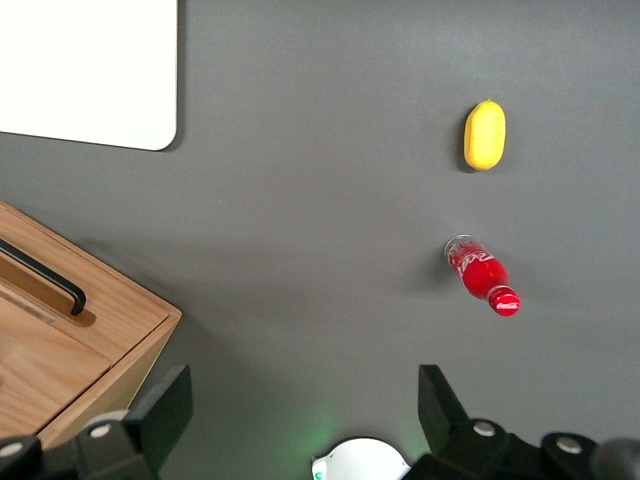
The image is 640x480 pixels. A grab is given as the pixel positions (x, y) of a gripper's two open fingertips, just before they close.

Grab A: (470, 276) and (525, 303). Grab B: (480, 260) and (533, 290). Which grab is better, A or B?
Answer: A

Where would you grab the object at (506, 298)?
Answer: [[468, 305], [522, 277]]

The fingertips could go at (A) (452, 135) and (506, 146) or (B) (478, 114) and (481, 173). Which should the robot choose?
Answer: A

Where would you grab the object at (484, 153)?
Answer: [[447, 136], [513, 137]]

